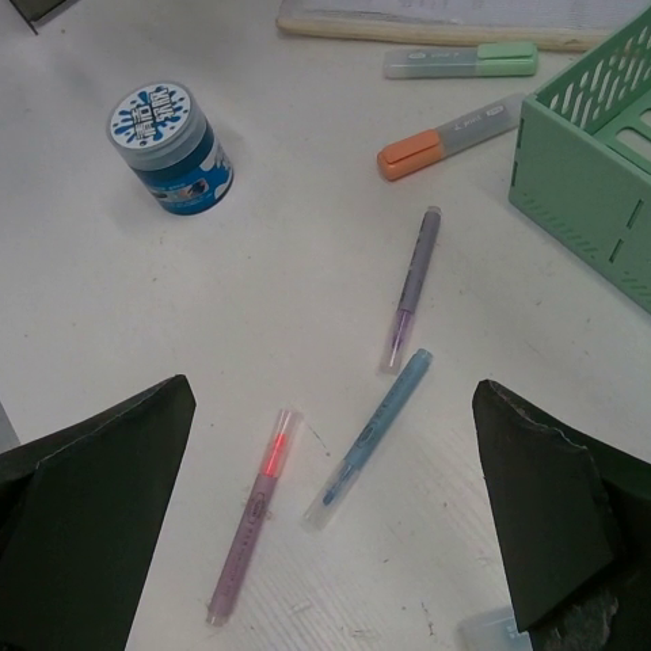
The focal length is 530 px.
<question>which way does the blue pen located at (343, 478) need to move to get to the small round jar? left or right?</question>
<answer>left</answer>
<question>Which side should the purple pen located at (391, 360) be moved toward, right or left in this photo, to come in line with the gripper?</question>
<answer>left</answer>
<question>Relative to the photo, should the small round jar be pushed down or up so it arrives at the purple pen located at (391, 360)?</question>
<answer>down</answer>
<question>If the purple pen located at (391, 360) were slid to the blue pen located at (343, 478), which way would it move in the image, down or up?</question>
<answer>down</answer>
